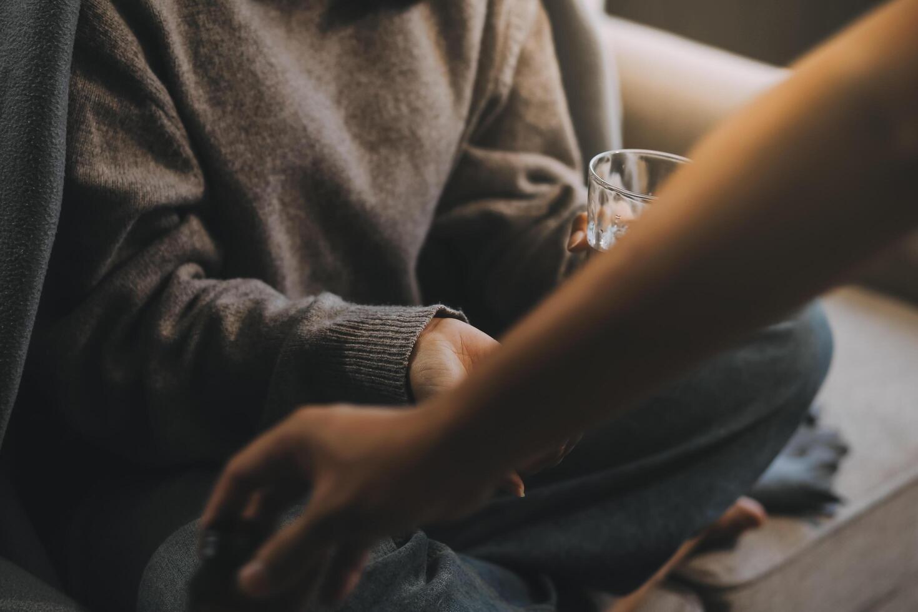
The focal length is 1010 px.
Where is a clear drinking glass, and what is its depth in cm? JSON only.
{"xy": [623, 190], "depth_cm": 75.8}
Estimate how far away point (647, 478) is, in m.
1.06
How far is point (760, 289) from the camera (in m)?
0.48
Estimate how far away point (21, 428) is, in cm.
95.5
